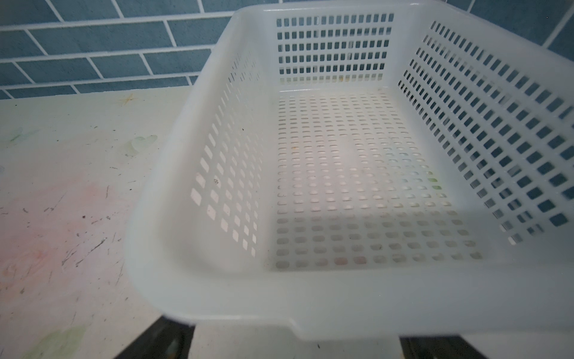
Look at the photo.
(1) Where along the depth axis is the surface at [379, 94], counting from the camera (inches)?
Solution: Somewhere near 12.2 inches.
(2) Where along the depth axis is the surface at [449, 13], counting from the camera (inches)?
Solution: Somewhere near 8.4 inches.
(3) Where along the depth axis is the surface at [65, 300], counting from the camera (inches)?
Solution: Somewhere near 6.2 inches.
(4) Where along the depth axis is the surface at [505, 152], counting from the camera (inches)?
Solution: Somewhere near 6.3 inches.
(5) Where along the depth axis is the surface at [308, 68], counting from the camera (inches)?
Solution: Somewhere near 11.9 inches.
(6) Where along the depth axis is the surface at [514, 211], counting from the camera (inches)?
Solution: Somewhere near 6.2 inches.
